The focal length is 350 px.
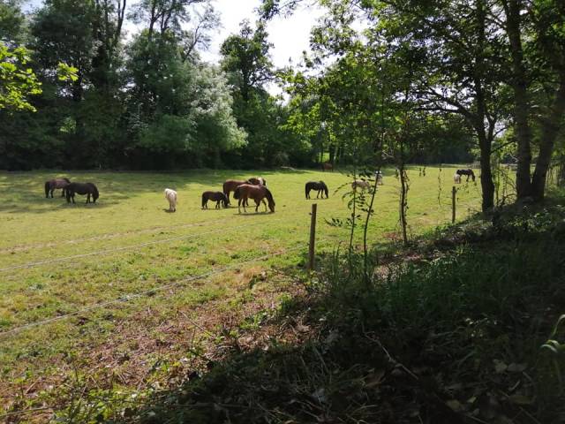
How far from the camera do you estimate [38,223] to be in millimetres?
14219

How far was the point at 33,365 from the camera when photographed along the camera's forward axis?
4625mm

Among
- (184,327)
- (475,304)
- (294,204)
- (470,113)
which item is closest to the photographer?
(475,304)

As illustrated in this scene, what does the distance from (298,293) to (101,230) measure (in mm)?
10813

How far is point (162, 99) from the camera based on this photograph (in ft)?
118

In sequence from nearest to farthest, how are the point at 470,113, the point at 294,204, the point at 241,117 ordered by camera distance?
the point at 470,113 < the point at 294,204 < the point at 241,117

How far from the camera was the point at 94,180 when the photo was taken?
91.0 feet

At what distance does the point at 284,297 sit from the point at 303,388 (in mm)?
2692

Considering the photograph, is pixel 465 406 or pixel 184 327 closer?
pixel 465 406

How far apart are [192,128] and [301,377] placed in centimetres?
3507

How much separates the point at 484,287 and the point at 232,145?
121ft

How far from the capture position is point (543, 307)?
3.04m

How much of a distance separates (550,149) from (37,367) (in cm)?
1151

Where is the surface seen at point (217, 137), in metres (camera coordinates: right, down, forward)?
(-6.80, -7.81, 37.19)

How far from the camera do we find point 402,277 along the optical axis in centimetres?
392

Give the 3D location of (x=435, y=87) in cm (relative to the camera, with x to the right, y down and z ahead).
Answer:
(474, -387, 1098)

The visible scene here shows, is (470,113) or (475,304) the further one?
(470,113)

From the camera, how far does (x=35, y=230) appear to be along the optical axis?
1289cm

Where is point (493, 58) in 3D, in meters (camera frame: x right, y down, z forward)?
(4.00, -2.90, 6.72)

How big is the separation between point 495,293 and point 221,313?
387 cm

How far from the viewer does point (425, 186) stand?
3244cm

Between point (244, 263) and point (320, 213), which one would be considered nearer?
point (244, 263)

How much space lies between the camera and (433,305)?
310 centimetres
